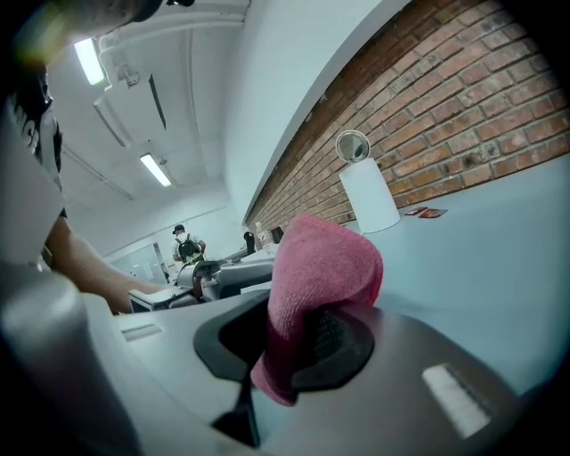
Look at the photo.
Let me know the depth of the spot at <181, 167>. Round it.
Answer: roughly 271 centimeters
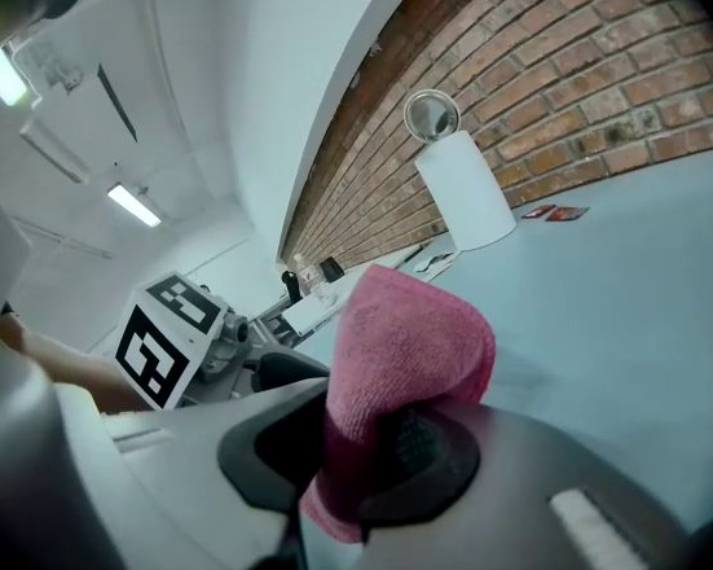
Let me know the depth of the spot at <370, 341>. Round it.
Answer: roughly 8 centimeters
